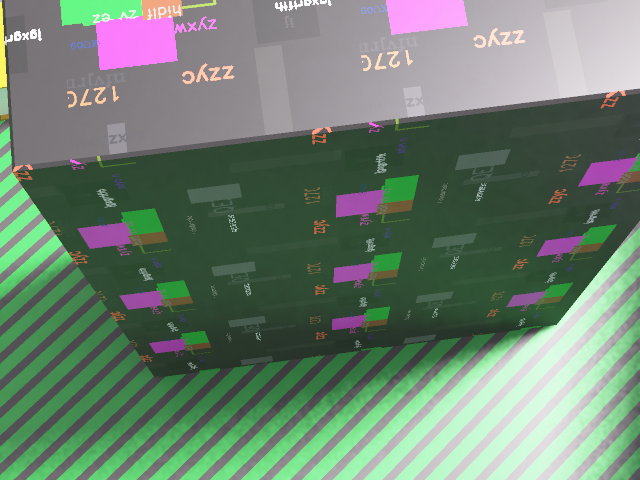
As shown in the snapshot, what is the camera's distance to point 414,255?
1.126ft

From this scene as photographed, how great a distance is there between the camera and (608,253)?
1.214ft

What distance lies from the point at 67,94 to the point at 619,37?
116 millimetres

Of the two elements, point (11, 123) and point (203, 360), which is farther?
point (203, 360)

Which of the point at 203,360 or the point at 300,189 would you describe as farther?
the point at 203,360

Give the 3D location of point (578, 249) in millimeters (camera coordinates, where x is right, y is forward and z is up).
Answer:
(78, 361, -3)

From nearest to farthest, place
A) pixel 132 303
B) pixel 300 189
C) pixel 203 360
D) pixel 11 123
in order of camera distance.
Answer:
pixel 11 123
pixel 300 189
pixel 132 303
pixel 203 360

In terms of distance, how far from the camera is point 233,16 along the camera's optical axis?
25.5 cm

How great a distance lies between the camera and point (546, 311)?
436 millimetres

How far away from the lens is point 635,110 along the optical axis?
0.259 m

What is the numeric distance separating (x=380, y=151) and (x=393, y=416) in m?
0.208

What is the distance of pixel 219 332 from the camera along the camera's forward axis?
400 mm

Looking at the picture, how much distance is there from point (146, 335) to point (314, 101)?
0.163 m

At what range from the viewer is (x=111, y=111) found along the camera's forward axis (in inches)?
9.78

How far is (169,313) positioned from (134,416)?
9.7 cm

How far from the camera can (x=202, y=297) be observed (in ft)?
1.167

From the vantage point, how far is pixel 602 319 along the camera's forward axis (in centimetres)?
46.2

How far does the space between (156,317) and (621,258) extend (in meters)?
0.196

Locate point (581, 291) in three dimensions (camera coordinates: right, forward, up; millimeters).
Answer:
(90, 413, -18)

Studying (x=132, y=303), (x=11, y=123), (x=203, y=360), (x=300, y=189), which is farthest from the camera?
(x=203, y=360)

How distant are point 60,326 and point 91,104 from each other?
8.96 inches

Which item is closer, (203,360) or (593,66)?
(593,66)

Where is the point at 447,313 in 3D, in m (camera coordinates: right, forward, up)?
(0.044, 0.418, -0.026)
